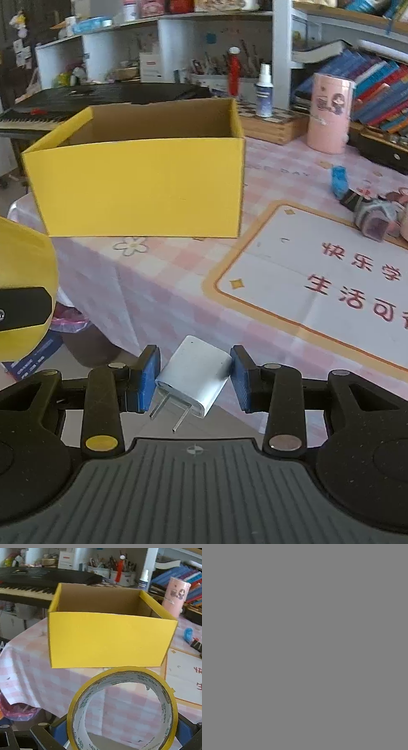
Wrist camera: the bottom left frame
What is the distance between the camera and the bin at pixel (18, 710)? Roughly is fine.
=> 71 cm or so.
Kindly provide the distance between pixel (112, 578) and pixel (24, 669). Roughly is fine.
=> Roughly 76 cm in a straight line.
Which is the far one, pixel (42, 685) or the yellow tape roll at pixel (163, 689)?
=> pixel (42, 685)
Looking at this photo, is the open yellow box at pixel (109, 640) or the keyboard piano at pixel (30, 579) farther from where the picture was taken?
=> It's the keyboard piano.
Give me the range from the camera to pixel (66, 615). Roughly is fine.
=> Its depth is about 27 cm.
